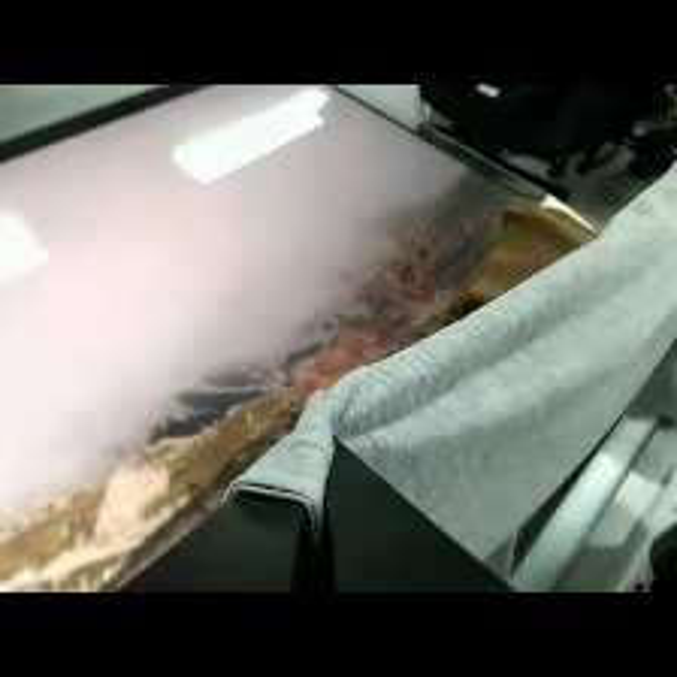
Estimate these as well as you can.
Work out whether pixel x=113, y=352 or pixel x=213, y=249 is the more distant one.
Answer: Pixel x=213, y=249 is more distant.
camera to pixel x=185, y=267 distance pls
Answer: Estimated at 92.9 cm.
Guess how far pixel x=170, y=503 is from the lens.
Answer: Its depth is about 71.6 cm.
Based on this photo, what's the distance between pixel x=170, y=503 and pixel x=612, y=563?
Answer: My estimate is 46.6 cm.
